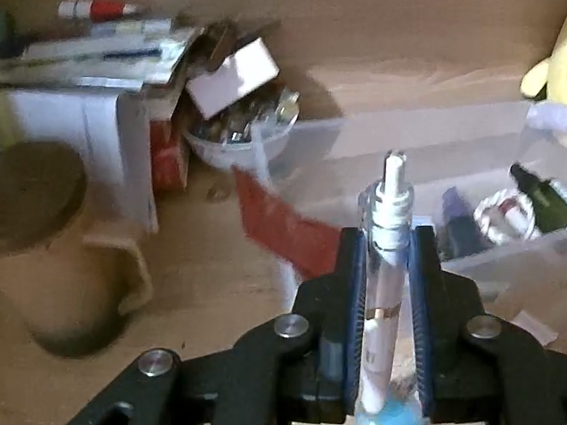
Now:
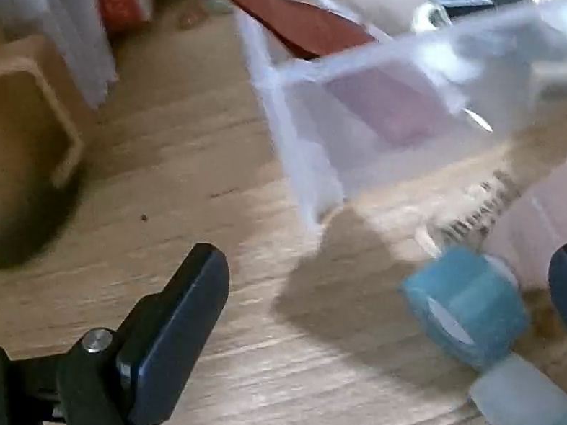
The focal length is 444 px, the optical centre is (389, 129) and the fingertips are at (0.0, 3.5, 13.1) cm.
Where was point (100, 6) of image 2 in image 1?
[152, 175]
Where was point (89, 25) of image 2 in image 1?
[145, 190]
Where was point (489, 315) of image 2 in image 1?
out of view
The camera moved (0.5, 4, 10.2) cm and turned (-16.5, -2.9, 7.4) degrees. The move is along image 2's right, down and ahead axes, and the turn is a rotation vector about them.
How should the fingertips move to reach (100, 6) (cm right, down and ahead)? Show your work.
Match in image 1: (152, 175)
Lens distortion: too large to triangulate
Estimated depth ≈ 23.1 cm
Right of the camera ≈ -18.3 cm
Down from the camera ≈ -7.8 cm
Offset = (right, down, depth) − fingertips = (-18.3, -7.8, 23.1) − (0.0, 3.5, 13.1) = (-18.3, -11.3, 10.0) cm
If I closed now, would that point be between the fingertips? no
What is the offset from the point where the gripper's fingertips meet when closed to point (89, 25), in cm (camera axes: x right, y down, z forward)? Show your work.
Match in image 1: (145, 190)
Lens distortion: too large to triangulate
Estimated depth ≈ 20.9 cm
Right of the camera ≈ -17.3 cm
Down from the camera ≈ -6.0 cm
Offset = (right, down, depth) − fingertips = (-17.3, -6.0, 20.9) − (0.0, 3.5, 13.1) = (-17.3, -9.5, 7.8) cm
If I closed now, would that point be between the fingertips? no
